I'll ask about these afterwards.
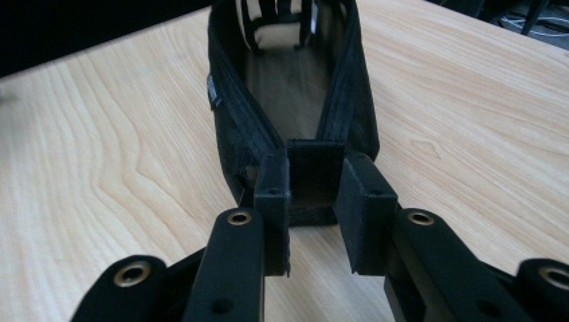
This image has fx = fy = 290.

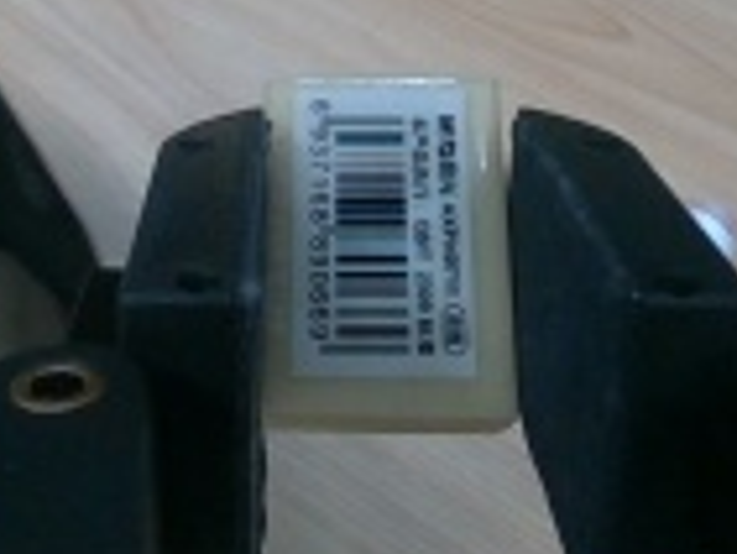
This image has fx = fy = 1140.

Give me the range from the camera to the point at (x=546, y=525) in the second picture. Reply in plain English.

Looking through the camera, the point at (x=546, y=525) in the second picture is about 235 millimeters away.

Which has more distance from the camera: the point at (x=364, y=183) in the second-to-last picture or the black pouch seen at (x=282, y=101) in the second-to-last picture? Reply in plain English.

Depth comparison of the black pouch seen at (x=282, y=101) in the second-to-last picture and the point at (x=364, y=183) in the second-to-last picture: the farther is the black pouch seen at (x=282, y=101) in the second-to-last picture.

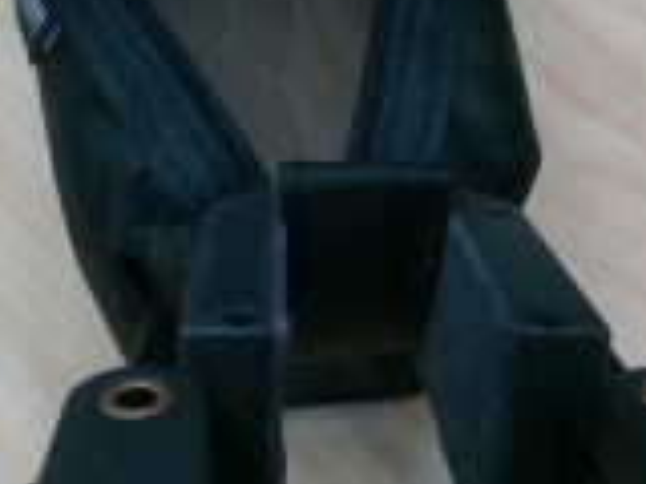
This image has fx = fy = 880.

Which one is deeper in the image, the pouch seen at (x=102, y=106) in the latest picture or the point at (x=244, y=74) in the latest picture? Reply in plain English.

Checking the point at (x=244, y=74) in the latest picture against the pouch seen at (x=102, y=106) in the latest picture, the farther from the camera turns out to be the point at (x=244, y=74) in the latest picture.

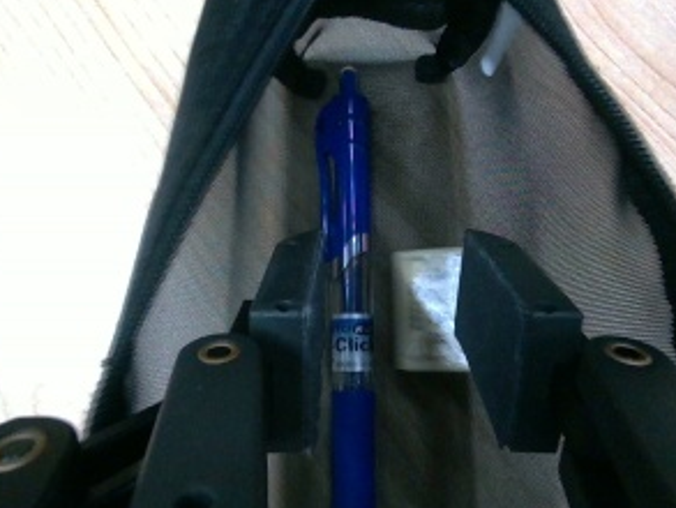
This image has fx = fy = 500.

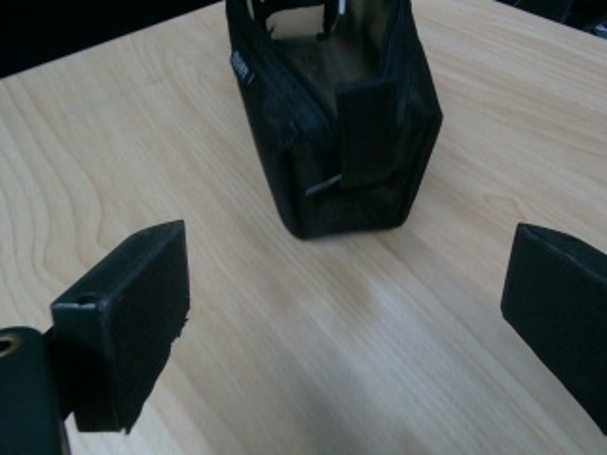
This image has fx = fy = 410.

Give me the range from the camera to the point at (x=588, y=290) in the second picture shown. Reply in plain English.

In camera coordinates, the point at (x=588, y=290) in the second picture shown has a depth of 83 millimeters.

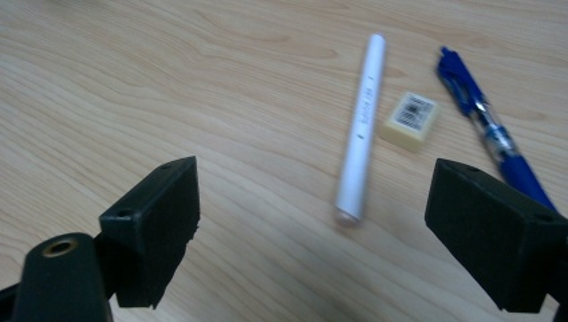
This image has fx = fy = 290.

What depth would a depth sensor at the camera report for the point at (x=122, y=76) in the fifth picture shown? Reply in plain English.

Measured from the camera, the point at (x=122, y=76) in the fifth picture shown is 295 millimeters away.

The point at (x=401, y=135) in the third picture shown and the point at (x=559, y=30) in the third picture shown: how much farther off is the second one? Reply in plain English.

How much farther the point at (x=559, y=30) in the third picture shown is than the point at (x=401, y=135) in the third picture shown from the camera: 122 millimeters.

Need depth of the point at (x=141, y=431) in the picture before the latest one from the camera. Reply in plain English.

The distance from the camera to the point at (x=141, y=431) in the picture before the latest one is 142 millimeters.

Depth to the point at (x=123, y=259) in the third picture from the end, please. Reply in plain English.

The distance between the lens and the point at (x=123, y=259) in the third picture from the end is 152 millimeters.

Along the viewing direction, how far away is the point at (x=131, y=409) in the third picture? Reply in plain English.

The range from the camera to the point at (x=131, y=409) in the third picture is 71 millimeters.

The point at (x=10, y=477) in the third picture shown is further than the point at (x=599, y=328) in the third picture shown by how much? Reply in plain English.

The distance from the camera to the point at (x=10, y=477) in the third picture shown exceeds that to the point at (x=599, y=328) in the third picture shown by 78 millimeters.

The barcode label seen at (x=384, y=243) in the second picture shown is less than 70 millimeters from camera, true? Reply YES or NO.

NO.

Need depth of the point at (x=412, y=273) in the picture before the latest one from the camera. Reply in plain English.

The distance from the camera to the point at (x=412, y=273) in the picture before the latest one is 177 millimeters.

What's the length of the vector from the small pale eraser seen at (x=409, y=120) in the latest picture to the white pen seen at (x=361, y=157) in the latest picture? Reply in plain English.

The distance separating the small pale eraser seen at (x=409, y=120) in the latest picture and the white pen seen at (x=361, y=157) in the latest picture is roughly 37 millimeters.

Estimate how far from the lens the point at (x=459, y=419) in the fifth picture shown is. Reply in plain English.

The camera's distance to the point at (x=459, y=419) in the fifth picture shown comes out to 139 millimeters.

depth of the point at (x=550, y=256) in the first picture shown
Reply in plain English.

Seen from the camera, the point at (x=550, y=256) in the first picture shown lies at a depth of 147 millimeters.

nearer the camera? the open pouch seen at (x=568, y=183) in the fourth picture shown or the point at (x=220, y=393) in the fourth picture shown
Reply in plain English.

Between the open pouch seen at (x=568, y=183) in the fourth picture shown and the point at (x=220, y=393) in the fourth picture shown, the lens is nearest to the point at (x=220, y=393) in the fourth picture shown.

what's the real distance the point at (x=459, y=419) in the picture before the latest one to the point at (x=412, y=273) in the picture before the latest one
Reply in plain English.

The vector from the point at (x=459, y=419) in the picture before the latest one to the point at (x=412, y=273) in the picture before the latest one has a length of 60 millimeters.

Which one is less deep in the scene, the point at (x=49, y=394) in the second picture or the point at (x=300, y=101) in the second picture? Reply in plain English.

For the point at (x=49, y=394) in the second picture versus the point at (x=300, y=101) in the second picture, closer to the camera is the point at (x=49, y=394) in the second picture.

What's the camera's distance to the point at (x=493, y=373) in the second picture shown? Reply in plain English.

Relative to the camera, the point at (x=493, y=373) in the second picture shown sits at a depth of 99 millimeters.

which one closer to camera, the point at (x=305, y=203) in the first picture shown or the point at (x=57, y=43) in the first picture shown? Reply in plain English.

When the point at (x=305, y=203) in the first picture shown and the point at (x=57, y=43) in the first picture shown are compared by distance to the camera, the closer is the point at (x=305, y=203) in the first picture shown.

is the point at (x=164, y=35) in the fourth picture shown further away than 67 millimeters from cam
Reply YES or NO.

YES.

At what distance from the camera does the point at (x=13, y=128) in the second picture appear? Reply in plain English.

Along the camera's viewing axis, the point at (x=13, y=128) in the second picture is 207 millimeters out.

